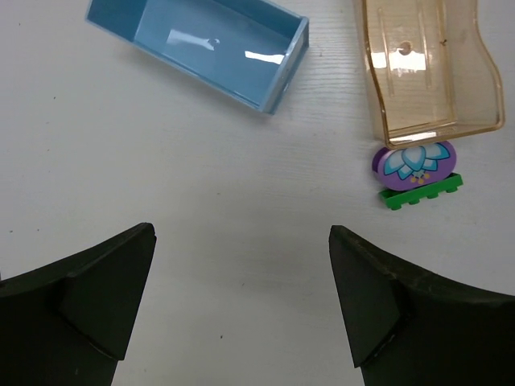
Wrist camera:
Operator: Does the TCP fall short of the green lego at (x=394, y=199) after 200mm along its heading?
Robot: no
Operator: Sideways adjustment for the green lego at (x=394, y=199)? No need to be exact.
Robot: right: 131mm
